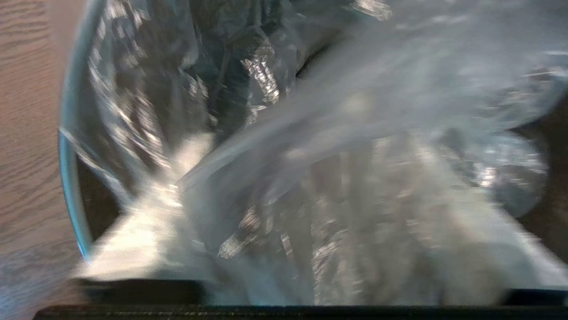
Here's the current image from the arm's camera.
- What's the distance to the spot at pixel 45,141 from the camera position in centimetres? No need to be exact.
- Approx. 42 centimeters.
- What is the distance between the camera and the spot at pixel 17,157 in centimetres? No need to be exact.
- Approx. 43 centimeters.
- How far does the spot at pixel 47,40 sit from the spot at pixel 45,167 in centimetres? No need to be exact.
- Approx. 18 centimeters.
